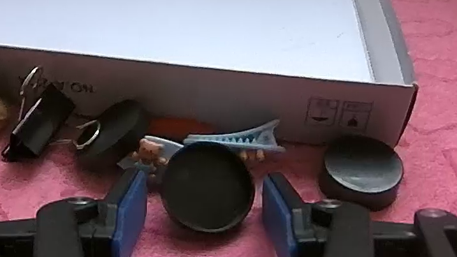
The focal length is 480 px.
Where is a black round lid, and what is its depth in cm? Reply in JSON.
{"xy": [208, 190], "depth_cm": 16.6}
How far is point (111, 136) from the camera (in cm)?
17.9
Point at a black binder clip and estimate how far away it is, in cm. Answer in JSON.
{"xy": [44, 112], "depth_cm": 19.1}
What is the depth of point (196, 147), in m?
0.17
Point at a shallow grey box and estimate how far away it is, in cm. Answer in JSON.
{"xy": [229, 20], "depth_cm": 29.0}
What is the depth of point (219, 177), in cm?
16.9
